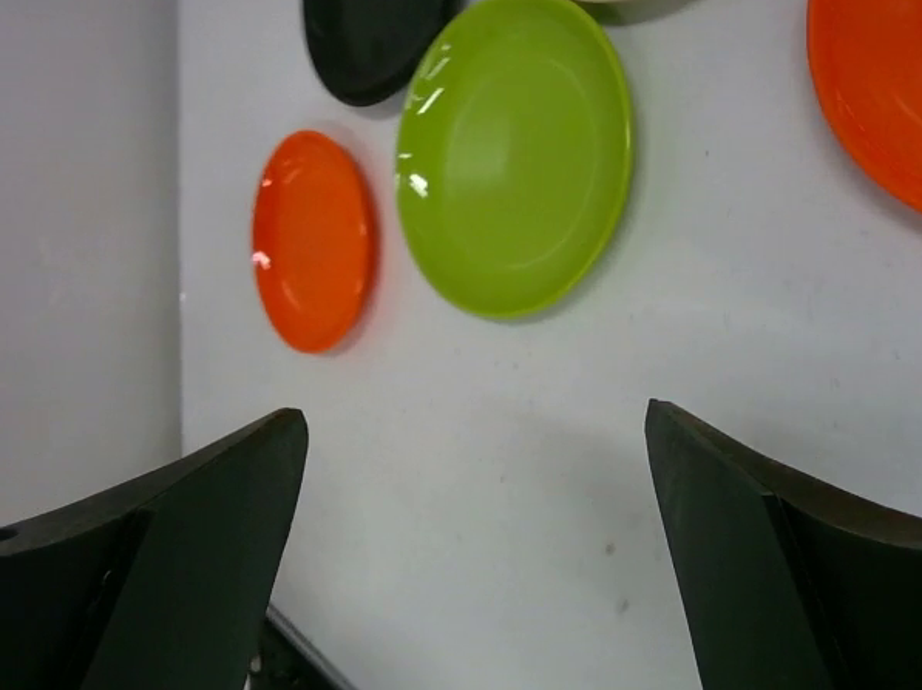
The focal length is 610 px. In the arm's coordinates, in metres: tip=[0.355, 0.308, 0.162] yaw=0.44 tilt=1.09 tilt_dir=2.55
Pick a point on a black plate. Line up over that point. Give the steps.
Black plate: pixel (372, 17)
Spot straight below the gripper: (715, 382)
Offset right in the picture ≈ -0.204 m
Offset up in the picture ≈ 0.215 m
Picture right, in the arm's axes = (cos(yaw), sin(yaw)) = (cos(0.44), sin(0.44)) = (0.905, 0.426)
Picture up, in the arm's axes = (-sin(yaw), cos(yaw)) = (-0.426, 0.905)
Move = offset right × picture right + offset up × picture up = -0.204 × (0.905, 0.426) + 0.215 × (-0.426, 0.905) = (-0.276, 0.108) m
Goal = tip + move = (0.355, 0.308) + (-0.276, 0.108) = (0.079, 0.416) m
Length of the move = √((-0.276)² + 0.108²) = 0.296 m
Lined up before the move (within 0.02 m)? 0.296 ≥ 0.02, so no
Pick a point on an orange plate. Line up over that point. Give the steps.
Orange plate: pixel (314, 215)
Spot straight below the gripper: (715, 382)
Offset right in the picture ≈ -0.286 m
Offset up in the picture ≈ 0.107 m
Picture right, in the arm's axes = (cos(yaw), sin(yaw)) = (cos(0.44), sin(0.44)) = (0.905, 0.426)
Picture up, in the arm's axes = (-sin(yaw), cos(yaw)) = (-0.426, 0.905)
Move = offset right × picture right + offset up × picture up = -0.286 × (0.905, 0.426) + 0.107 × (-0.426, 0.905) = (-0.304, -0.025) m
Goal = tip + move = (0.355, 0.308) + (-0.304, -0.025) = (0.051, 0.283) m
Length of the move = √((-0.304)² + (-0.025)²) = 0.305 m
Lined up before the move (within 0.02 m)? 0.305 ≥ 0.02, so no
